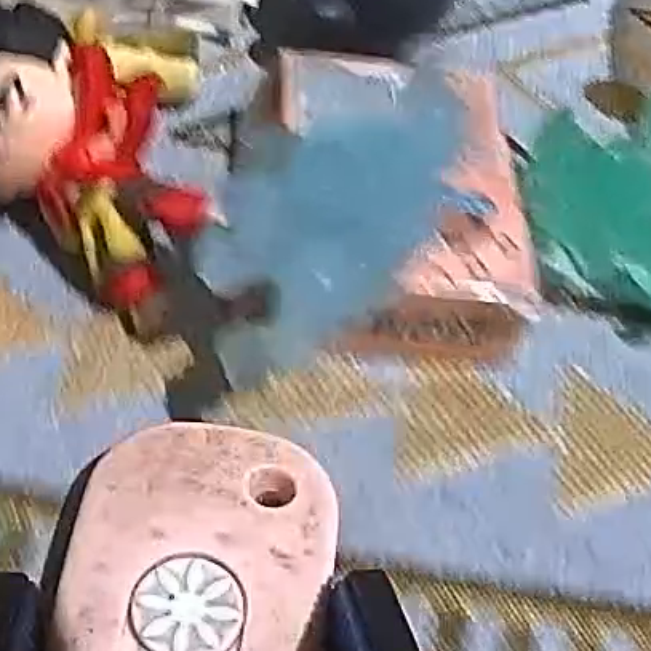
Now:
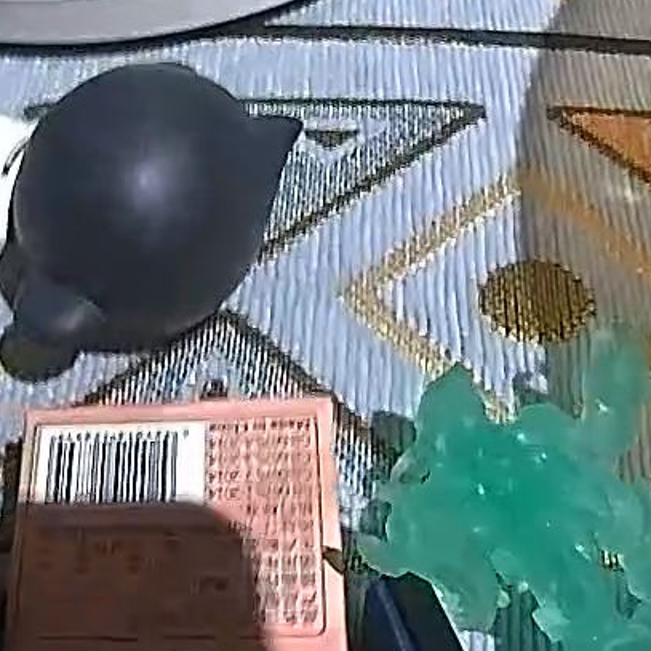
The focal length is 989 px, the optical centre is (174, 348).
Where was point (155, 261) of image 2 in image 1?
out of view
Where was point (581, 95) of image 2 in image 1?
out of view
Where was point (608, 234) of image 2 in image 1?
out of view
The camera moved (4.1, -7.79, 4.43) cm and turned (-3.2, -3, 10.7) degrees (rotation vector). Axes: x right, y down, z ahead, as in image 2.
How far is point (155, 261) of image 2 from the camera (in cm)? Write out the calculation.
In image 1: out of view, so can't triangulate
Depth: about 13.1 cm
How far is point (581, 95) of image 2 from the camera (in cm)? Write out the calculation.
In image 1: out of view, so can't triangulate
Depth: about 17.2 cm
